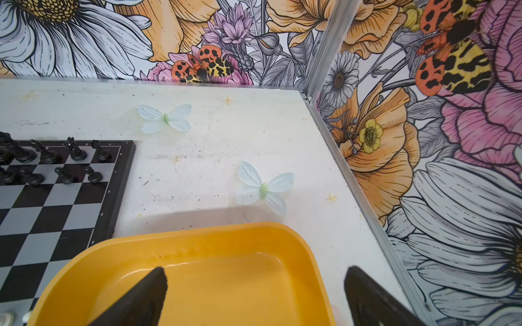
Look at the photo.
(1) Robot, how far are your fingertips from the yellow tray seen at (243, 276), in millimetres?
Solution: 159
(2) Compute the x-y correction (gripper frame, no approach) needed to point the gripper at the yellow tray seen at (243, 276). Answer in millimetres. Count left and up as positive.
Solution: (14, -129)
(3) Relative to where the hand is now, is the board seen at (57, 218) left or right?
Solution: left
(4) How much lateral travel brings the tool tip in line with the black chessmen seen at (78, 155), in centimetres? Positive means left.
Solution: 25.8
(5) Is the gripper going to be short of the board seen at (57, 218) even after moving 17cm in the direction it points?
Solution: No
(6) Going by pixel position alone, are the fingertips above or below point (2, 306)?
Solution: Above
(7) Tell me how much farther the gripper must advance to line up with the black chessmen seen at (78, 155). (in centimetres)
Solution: 19.3
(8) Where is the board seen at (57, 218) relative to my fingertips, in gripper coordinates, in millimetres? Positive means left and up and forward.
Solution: (245, -62, 120)
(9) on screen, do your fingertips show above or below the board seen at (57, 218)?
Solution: Below
